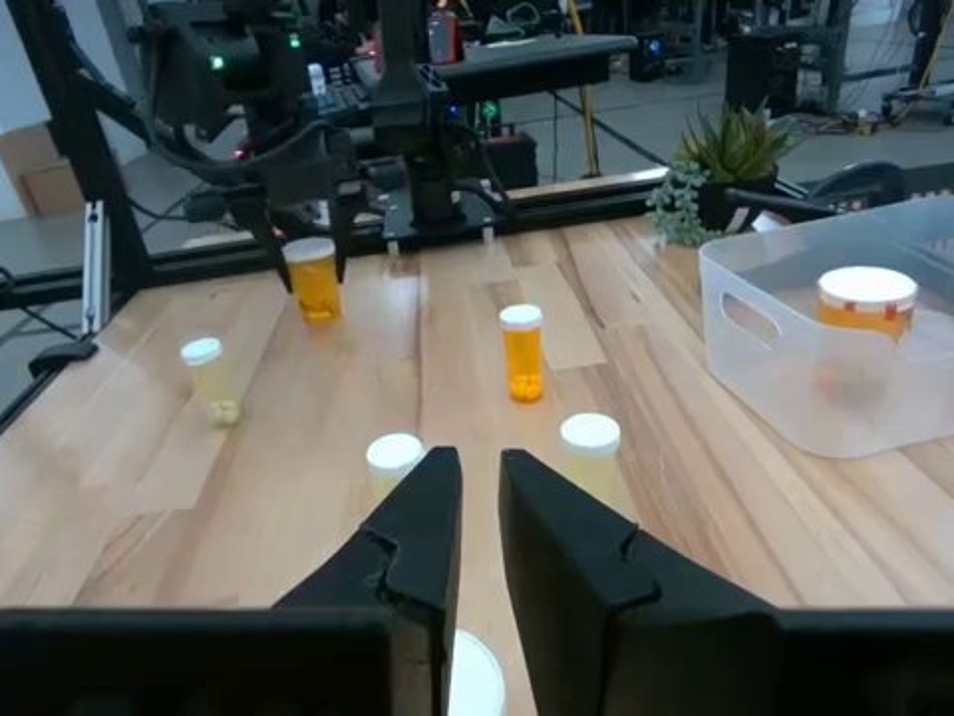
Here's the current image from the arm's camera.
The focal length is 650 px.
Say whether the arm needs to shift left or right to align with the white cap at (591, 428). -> right
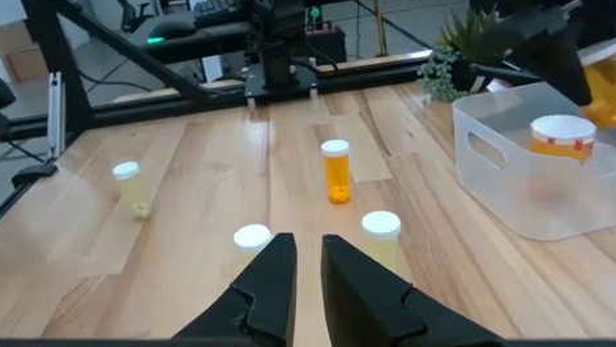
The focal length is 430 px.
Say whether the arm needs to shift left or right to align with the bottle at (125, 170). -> left
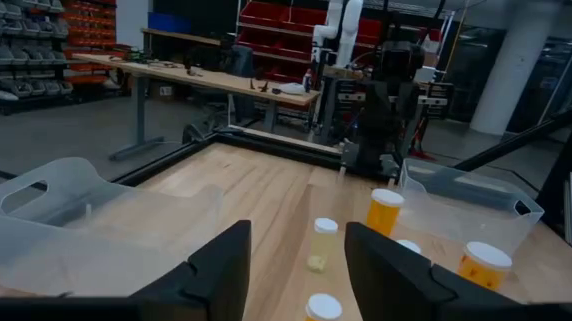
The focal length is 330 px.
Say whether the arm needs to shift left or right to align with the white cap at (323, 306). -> right
